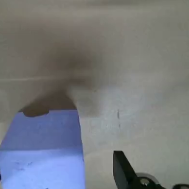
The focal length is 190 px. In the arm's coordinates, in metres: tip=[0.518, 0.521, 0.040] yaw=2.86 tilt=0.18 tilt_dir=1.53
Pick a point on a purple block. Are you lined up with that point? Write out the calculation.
Purple block: pixel (42, 158)
Going straight down, the gripper lands at: (59, 152)
Gap right in the image ≈ -0.010 m
Gap up in the image ≈ 0.018 m (measured parallel to the ground, though from here the point appears below the landing spot)
Image right, in the arm's axes = (cos(yaw), sin(yaw)) = (cos(2.86), sin(2.86)) = (-0.961, 0.278)
Image up, in the arm's axes = (-sin(yaw), cos(yaw)) = (-0.278, -0.961)
Move = gap right × image right + gap up × image up = -0.010 × (-0.961, 0.278) + 0.018 × (-0.278, -0.961) = (0.005, -0.020) m
New position = tip + move = (0.518, 0.521) + (0.005, -0.020) = (0.523, 0.501) m
Distance to move = √(0.005² + (-0.020)²) = 0.021 m
Lined up (within 0.02 m)? 0.021 ≥ 0.02, so no
